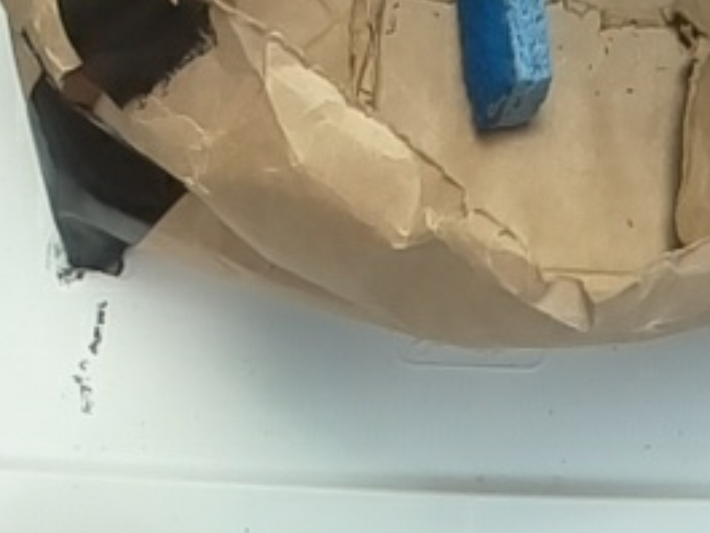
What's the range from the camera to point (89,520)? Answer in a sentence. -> The distance from the camera to point (89,520) is 27.0 centimetres.
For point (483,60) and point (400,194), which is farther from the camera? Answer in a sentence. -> Seen from the camera, of point (483,60) and point (400,194) the further one is point (483,60).
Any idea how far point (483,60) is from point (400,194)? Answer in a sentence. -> The distance from point (483,60) to point (400,194) is 13.3 centimetres.
